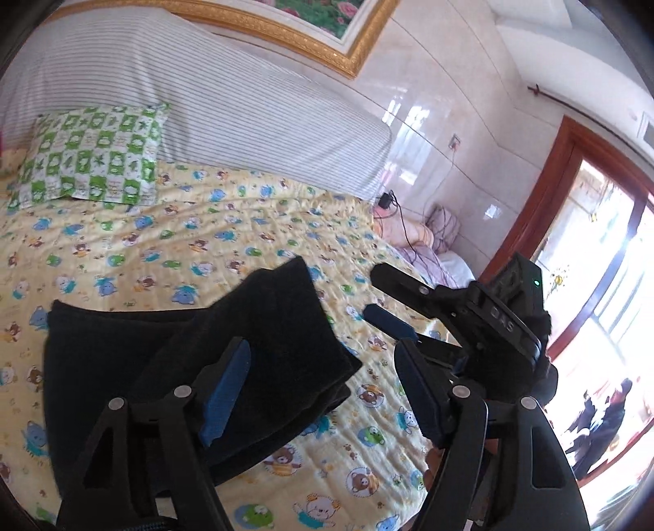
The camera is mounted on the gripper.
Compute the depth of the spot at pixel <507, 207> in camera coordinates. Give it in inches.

54.0 inches

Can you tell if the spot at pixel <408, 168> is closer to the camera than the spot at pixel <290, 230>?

No

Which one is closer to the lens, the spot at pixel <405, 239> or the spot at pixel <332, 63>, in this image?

The spot at pixel <332, 63>

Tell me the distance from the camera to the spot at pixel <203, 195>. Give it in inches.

18.0 inches

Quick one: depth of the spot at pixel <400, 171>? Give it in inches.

44.3 inches

